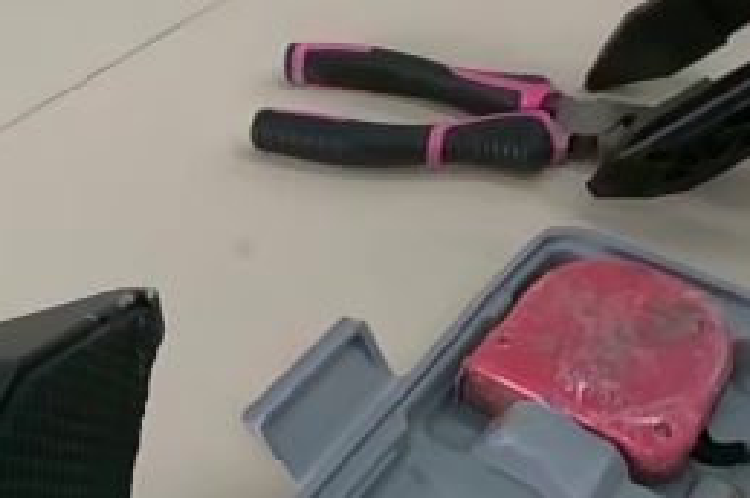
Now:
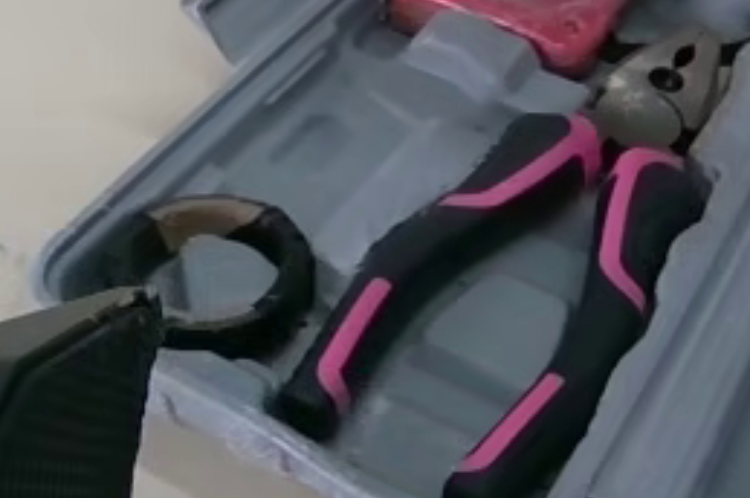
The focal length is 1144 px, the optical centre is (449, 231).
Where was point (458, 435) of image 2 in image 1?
out of view
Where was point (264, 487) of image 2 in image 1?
out of view
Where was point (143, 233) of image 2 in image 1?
out of view
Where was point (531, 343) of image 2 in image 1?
out of view
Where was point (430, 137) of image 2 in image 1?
out of view
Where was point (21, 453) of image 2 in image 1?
on the gripper
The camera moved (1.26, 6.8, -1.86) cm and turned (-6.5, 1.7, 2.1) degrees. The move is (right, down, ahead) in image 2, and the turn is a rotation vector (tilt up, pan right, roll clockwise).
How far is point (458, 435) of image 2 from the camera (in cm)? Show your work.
Match in image 1: out of view, so can't triangulate
Depth by eye ≈ 22.1 cm
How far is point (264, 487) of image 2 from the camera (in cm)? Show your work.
Match in image 1: out of view, so can't triangulate
Depth by eye ≈ 21.9 cm
